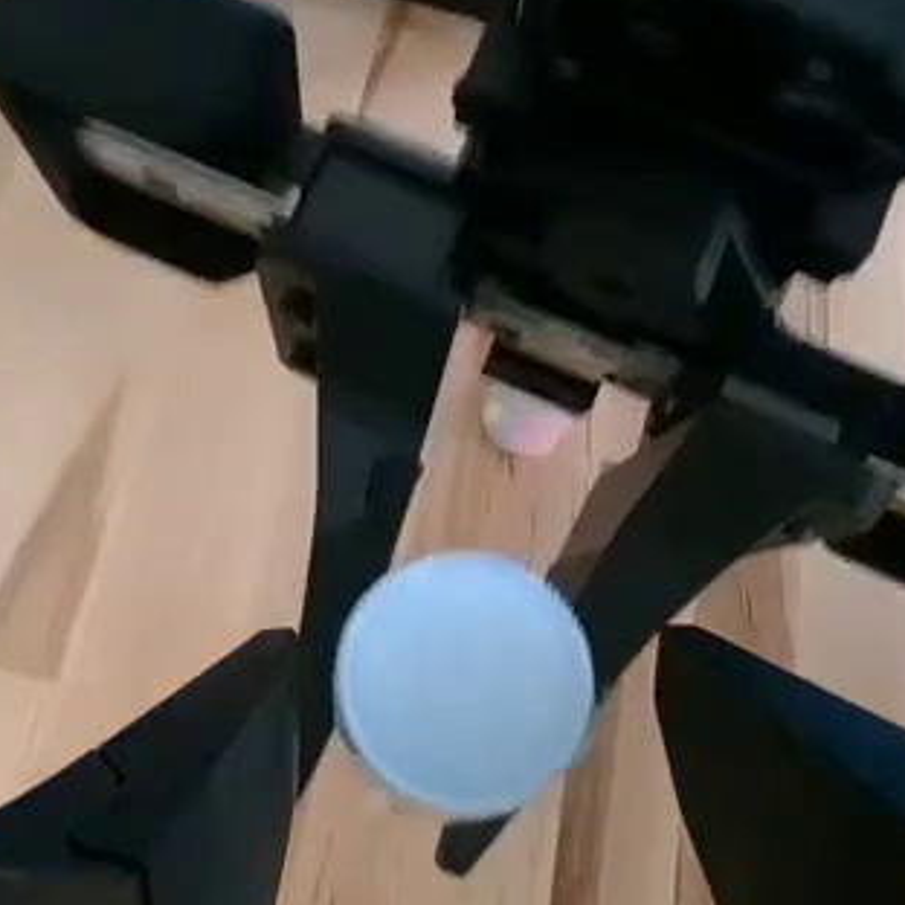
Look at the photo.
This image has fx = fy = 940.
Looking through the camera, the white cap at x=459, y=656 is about 3.8 inches away.
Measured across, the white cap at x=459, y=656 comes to 1.0 inches.
